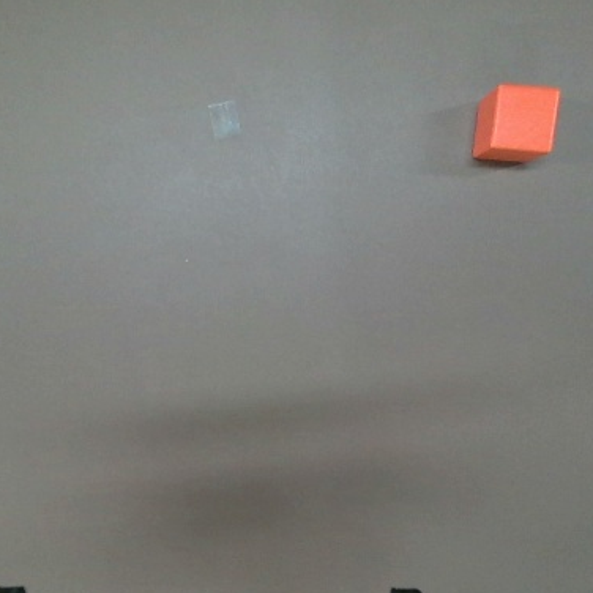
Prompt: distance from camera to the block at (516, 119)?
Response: 48.5cm

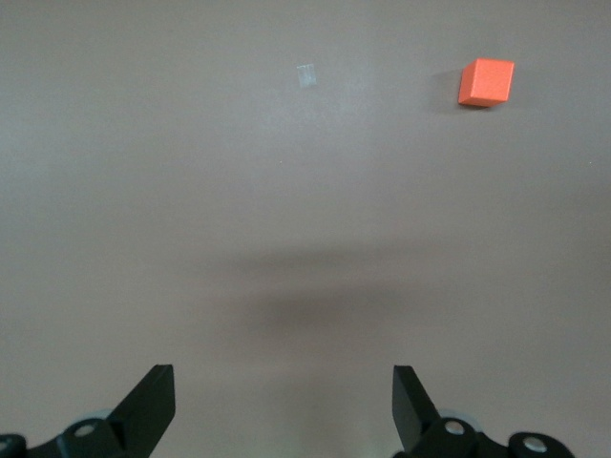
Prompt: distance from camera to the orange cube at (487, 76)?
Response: 47.8cm

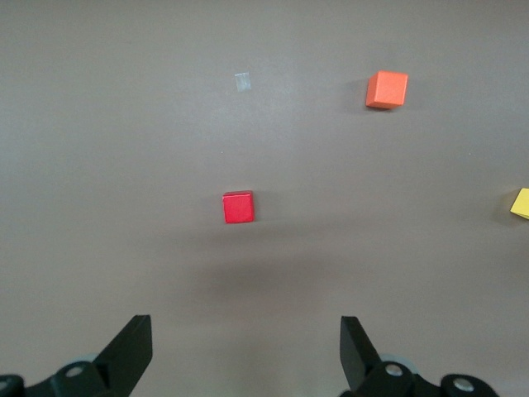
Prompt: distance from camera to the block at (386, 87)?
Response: 52.0cm

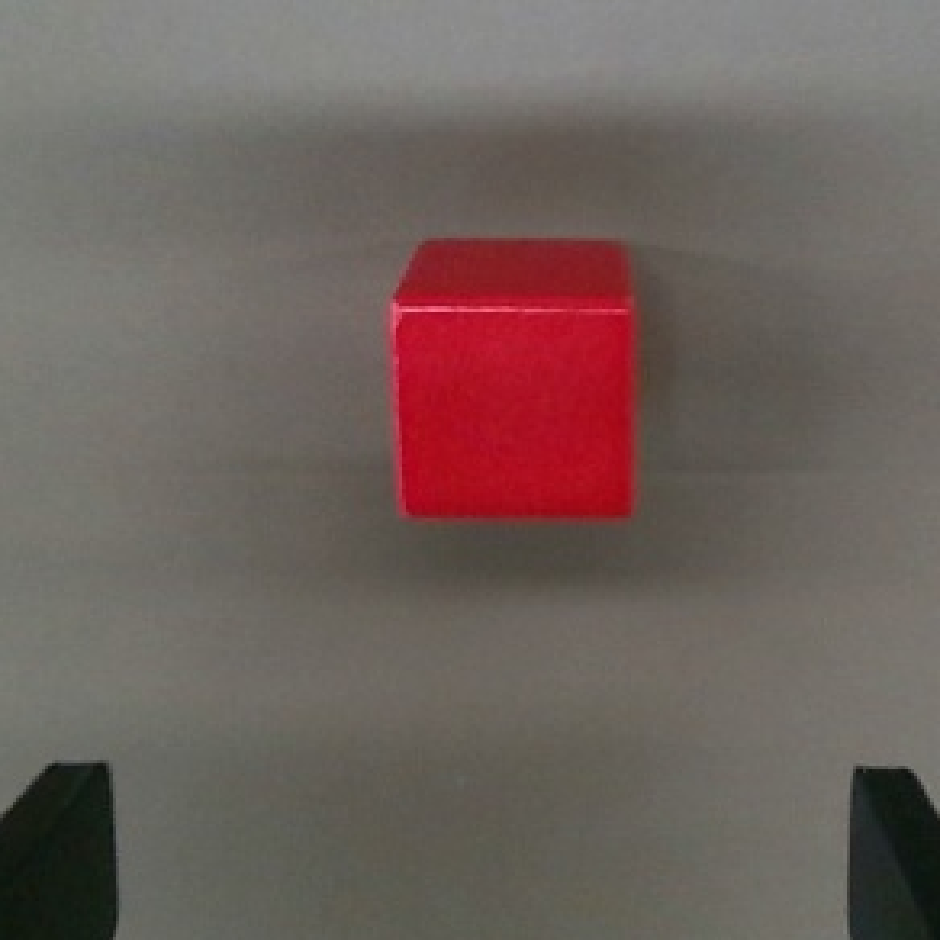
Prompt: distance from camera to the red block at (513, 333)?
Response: 25.0cm

